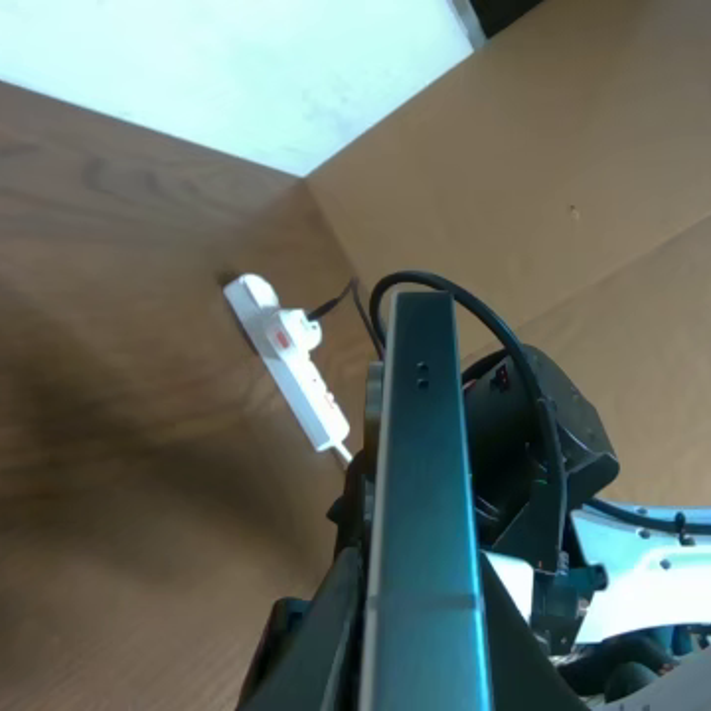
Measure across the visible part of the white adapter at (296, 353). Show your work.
Real size ≈ 20.5 cm
Edge pixels: (250, 275), (345, 435)
Size in pixels = sqrt((345 - 250)^2 + (435 - 275)^2) = 186 px
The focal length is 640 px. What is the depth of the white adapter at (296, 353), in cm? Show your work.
Distance = focal length * real size / size in pixels = 640 * 20.5 / 186 = 70.5 cm
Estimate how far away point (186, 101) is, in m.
0.742
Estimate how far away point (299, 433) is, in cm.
69.4
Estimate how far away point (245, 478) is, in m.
0.573
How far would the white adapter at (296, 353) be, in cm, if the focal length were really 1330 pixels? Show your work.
Distance = focal length * real size / size in pixels = 1330 * 20.5 / 186 = 146.6 cm
